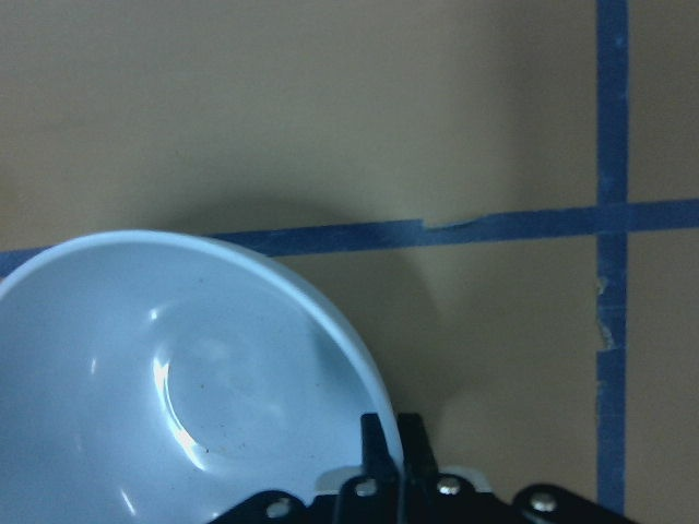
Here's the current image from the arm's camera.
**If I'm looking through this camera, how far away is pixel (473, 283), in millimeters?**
183 millimeters, roughly.

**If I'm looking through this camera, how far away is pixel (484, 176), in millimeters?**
177 millimeters, roughly.

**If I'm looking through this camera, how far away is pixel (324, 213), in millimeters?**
185 millimeters, roughly.

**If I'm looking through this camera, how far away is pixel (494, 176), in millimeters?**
176 millimeters, roughly.

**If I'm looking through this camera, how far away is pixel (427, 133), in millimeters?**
177 millimeters, roughly.

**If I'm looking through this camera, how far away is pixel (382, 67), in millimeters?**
175 millimeters, roughly.

